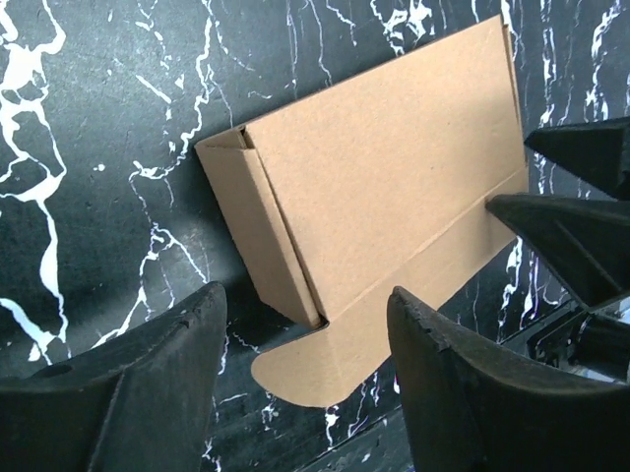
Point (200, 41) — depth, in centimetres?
~19.4 cm
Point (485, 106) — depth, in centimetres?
~23.9 cm
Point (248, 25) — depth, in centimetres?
~20.6 cm
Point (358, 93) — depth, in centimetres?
~18.4 cm
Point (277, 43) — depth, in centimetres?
~21.6 cm
